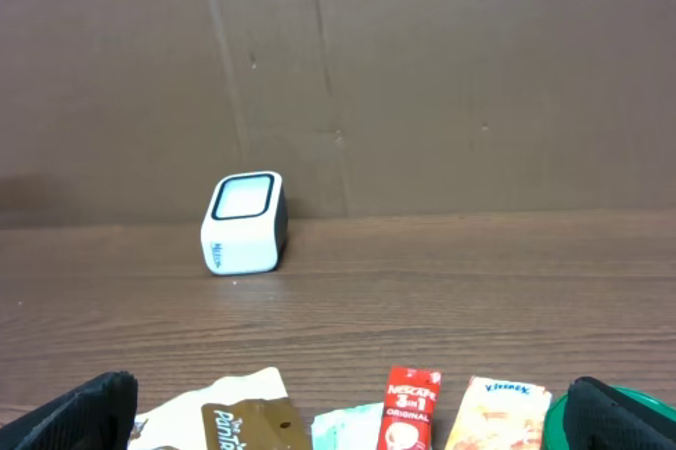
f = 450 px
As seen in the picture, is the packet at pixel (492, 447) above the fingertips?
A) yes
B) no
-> B) no
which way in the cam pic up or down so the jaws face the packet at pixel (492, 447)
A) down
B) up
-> A) down
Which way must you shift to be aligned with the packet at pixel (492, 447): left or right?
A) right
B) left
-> A) right
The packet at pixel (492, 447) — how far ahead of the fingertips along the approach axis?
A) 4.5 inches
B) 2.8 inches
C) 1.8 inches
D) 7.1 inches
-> A) 4.5 inches
